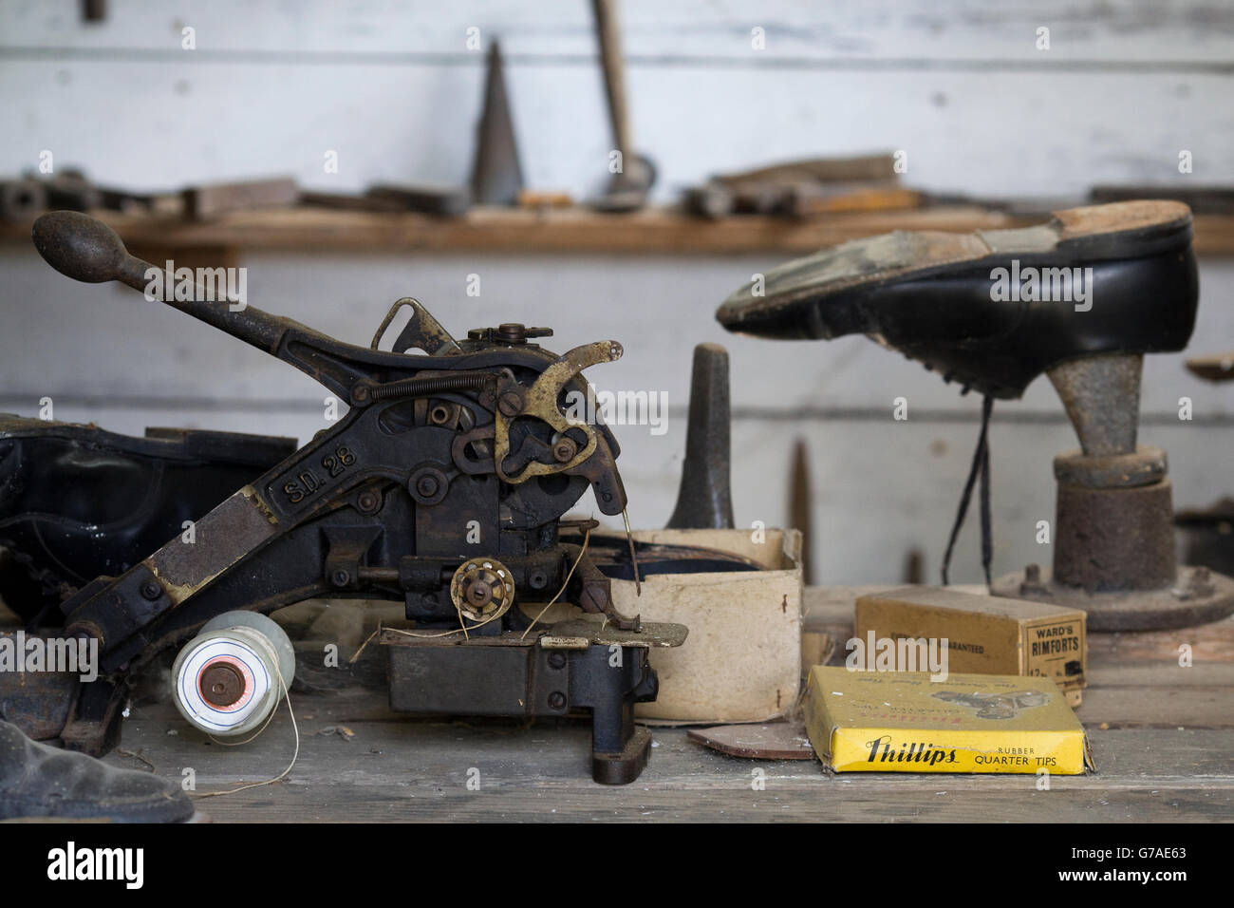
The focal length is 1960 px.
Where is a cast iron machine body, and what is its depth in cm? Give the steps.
Pixel: (399, 522)
Endpoints: (44, 255), (680, 627)
Apparent size = √((680 − 44)² + (627 − 255)²) = 737 px
Physical size ≈ 35.7 cm
Distance = focal length × physical size ÷ apparent size = 1960 × 35.7 ÷ 737 = 94.9 cm
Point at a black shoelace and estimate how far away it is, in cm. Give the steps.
Pixel: (967, 496)
Endpoints: (945, 584), (990, 397)
Apparent size = √((990 − 945)² + (584 − 397)²) = 192 px
Physical size ≈ 12.2 cm
Distance = focal length × physical size ÷ apparent size = 1960 × 12.2 ÷ 192 = 124.5 cm
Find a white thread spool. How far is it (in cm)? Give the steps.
Pixel: (233, 673)
Endpoints: (192, 723), (274, 623)
Apparent size = √((274 − 192)² + (723 − 623)²) = 129 px
Physical size ≈ 6.1 cm
Distance = focal length × physical size ÷ apparent size = 1960 × 6.1 ÷ 129 = 92.7 cm
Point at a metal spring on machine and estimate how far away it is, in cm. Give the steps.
Pixel: (430, 386)
Endpoints: (369, 393), (496, 378)
Apparent size = √((496 − 369)² + (393 − 378)²) = 128 px
Physical size ≈ 6.1 cm
Distance = focal length × physical size ÷ apparent size = 1960 × 6.1 ÷ 128 = 93.4 cm
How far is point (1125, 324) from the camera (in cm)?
115.6
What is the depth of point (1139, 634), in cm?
116.3
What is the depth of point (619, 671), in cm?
92.6
